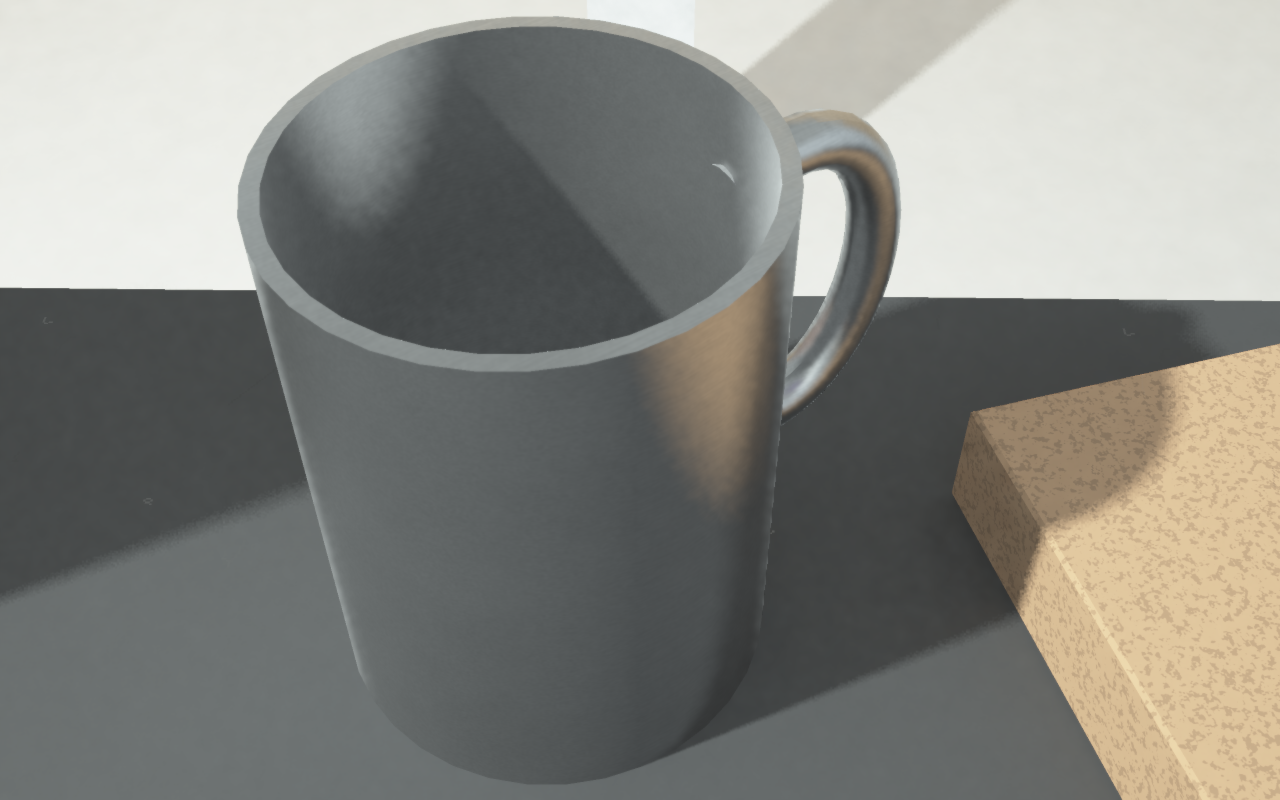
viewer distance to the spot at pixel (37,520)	29 centimeters
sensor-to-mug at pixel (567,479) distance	19 centimeters
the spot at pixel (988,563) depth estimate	28 centimeters
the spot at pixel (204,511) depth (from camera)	29 centimeters
